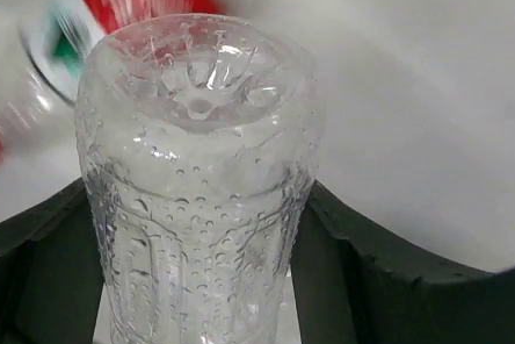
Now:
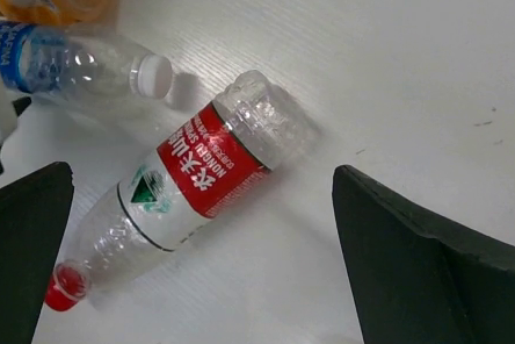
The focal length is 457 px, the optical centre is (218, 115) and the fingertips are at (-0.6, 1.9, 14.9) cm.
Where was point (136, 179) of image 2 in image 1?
[46, 22]
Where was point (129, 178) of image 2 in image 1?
[36, 20]
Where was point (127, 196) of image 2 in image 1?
[35, 45]
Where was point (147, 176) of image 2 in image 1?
[63, 19]
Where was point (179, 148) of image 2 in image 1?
out of view
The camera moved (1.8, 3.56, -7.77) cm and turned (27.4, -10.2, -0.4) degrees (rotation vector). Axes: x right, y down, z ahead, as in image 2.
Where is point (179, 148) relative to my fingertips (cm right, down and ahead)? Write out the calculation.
Match in image 1: out of view, so can't triangulate
Depth ~ 29.6 cm
Right of the camera = (x - centre x) * depth / focal length = (179 - 218) * 29.6 / 457 = -2.5 cm
Down from the camera = (y - centre y) * depth / focal length = (148 - 115) * 29.6 / 457 = 2.1 cm
From the fingertips = (right, down, depth) - fingertips = (-2.5, 2.1, 29.6) - (-0.6, 1.9, 14.9) = (-1.9, 0.2, 14.7) cm
Is that point where the fingertips would close? no
